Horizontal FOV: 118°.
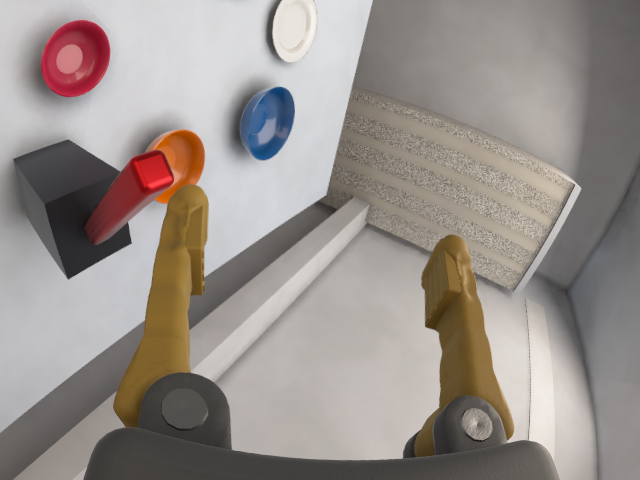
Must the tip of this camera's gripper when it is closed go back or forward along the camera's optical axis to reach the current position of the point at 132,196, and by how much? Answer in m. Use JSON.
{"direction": "forward", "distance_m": 0.026}

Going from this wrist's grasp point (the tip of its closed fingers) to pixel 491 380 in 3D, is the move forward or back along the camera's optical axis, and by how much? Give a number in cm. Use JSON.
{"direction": "back", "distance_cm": 6.4}

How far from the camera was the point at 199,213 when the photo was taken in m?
0.109

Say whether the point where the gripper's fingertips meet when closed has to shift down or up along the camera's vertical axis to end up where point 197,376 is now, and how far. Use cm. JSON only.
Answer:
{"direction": "down", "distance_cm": 3.0}

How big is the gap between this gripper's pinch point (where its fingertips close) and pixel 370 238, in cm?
165.5

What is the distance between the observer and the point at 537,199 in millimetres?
1274

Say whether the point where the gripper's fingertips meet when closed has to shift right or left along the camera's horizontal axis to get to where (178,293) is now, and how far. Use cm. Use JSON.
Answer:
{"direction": "left", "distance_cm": 4.0}

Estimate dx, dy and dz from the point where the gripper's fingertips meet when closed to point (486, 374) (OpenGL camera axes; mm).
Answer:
(46, -40, 62)

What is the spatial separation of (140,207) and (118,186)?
0.023 meters

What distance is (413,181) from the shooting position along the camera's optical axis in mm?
1571

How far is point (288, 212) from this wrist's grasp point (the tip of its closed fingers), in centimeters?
96.3

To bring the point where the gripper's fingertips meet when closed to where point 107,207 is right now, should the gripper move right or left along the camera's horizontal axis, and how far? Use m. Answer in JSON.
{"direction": "left", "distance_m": 0.156}

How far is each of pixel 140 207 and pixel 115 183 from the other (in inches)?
0.97

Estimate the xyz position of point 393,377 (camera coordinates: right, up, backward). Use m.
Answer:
(0.264, -0.493, -1.015)

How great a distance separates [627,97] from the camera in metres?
1.064

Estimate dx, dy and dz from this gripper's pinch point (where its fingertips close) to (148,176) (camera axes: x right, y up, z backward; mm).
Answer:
(-99, 34, -19)

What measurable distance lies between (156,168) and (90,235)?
14.5 centimetres

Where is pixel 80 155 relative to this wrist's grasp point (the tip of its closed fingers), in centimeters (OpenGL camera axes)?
(-28.9, 9.9, -14.8)

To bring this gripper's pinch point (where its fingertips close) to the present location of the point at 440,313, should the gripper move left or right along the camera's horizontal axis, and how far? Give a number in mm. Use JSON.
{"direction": "right", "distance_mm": 44}

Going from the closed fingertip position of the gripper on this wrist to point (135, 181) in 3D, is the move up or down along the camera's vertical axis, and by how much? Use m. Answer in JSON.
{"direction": "up", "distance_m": 0.032}
